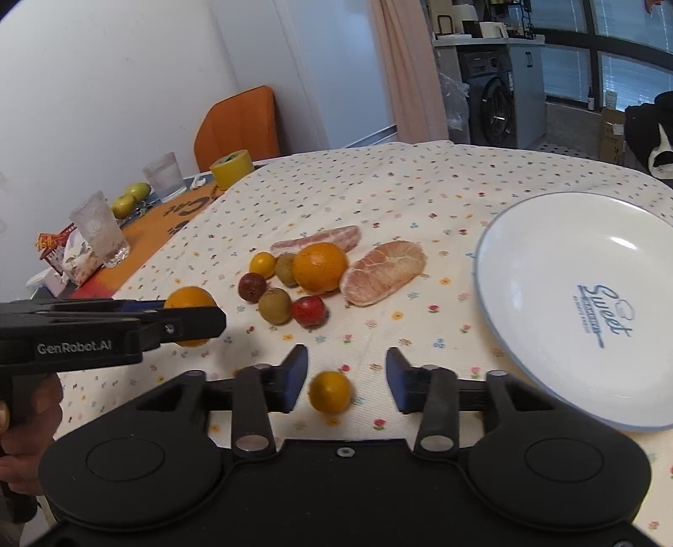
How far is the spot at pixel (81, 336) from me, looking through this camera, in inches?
3.5 inches.
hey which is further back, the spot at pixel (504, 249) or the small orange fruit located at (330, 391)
The spot at pixel (504, 249).
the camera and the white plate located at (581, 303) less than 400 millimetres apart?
Yes.
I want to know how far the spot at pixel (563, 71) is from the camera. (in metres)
1.662 metres.
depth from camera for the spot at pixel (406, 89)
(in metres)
1.041 metres.
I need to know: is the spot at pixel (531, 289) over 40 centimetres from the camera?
No.
